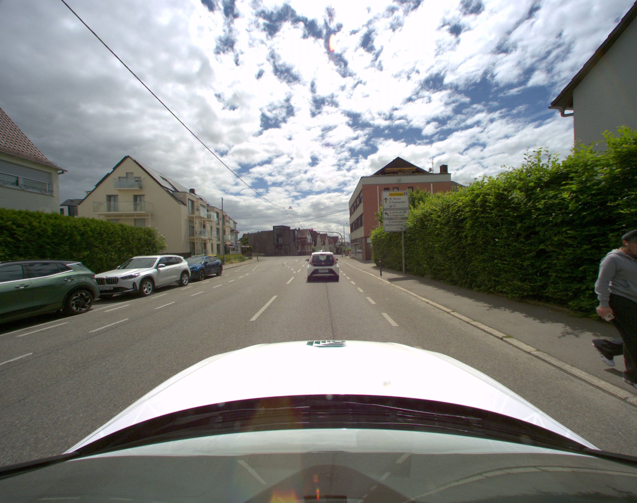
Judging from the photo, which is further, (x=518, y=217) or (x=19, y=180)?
(x=19, y=180)

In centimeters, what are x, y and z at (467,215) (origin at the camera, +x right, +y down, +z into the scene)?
(437, -104, 720)

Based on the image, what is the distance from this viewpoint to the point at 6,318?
17.5ft

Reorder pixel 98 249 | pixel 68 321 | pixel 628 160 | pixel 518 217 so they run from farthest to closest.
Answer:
pixel 98 249 > pixel 68 321 > pixel 518 217 > pixel 628 160

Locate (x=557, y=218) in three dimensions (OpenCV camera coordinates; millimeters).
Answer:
(4588, -611, 4653)

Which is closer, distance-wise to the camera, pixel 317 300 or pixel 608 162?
pixel 608 162

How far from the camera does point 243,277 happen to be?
603 inches

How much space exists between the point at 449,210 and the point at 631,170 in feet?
14.4

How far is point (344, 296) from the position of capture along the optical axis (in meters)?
7.82

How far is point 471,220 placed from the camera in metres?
6.89

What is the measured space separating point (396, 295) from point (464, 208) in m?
3.43

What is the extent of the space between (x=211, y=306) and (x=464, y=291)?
25.1 feet

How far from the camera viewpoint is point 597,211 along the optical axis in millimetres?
4083

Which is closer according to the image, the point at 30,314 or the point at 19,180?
the point at 30,314

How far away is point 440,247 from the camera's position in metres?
9.04

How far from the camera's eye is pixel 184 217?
29.1 meters

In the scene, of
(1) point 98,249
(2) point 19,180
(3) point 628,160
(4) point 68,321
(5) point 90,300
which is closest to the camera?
(3) point 628,160

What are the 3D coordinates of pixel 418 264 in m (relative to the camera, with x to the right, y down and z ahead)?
(4.83, 0.70, 12.10)

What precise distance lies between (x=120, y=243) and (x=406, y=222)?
51.9 ft

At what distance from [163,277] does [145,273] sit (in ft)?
3.56

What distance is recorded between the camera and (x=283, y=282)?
11.7 m

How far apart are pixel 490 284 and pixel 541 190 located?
286 cm

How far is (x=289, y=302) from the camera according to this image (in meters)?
7.20
